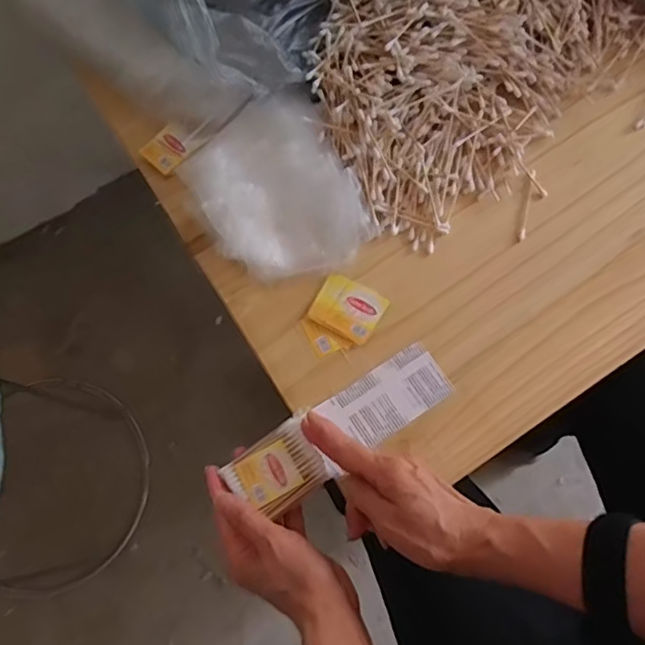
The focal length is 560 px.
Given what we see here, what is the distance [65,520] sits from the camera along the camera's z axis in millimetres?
881

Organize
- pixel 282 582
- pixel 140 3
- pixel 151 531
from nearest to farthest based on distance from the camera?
1. pixel 282 582
2. pixel 140 3
3. pixel 151 531

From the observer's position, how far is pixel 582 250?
19.83 inches

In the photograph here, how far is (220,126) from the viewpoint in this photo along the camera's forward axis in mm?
520

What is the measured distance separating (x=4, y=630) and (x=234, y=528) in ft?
2.17

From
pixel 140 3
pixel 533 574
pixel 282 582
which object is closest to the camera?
pixel 533 574

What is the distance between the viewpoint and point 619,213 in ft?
1.68

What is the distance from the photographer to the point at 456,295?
1.624ft

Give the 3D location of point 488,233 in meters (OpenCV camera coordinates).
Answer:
(0.149, -0.080, 0.505)

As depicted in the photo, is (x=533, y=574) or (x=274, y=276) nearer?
(x=533, y=574)

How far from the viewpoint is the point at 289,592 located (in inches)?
14.85

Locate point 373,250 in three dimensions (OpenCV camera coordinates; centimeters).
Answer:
(4.6, -6.5, 50.8)

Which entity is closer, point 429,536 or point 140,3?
point 429,536

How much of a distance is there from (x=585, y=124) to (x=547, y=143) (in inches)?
1.58

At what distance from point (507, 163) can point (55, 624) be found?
893mm

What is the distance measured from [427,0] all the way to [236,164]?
0.23 m

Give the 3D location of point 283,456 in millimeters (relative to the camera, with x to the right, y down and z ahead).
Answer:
(-31, 106, 444)

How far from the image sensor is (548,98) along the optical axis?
0.54m

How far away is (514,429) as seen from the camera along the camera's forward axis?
472 mm

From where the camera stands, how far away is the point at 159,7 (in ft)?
1.39

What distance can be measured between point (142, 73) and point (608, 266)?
0.45m

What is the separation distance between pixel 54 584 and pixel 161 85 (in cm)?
75.5

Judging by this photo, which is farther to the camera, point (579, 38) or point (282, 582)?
point (579, 38)
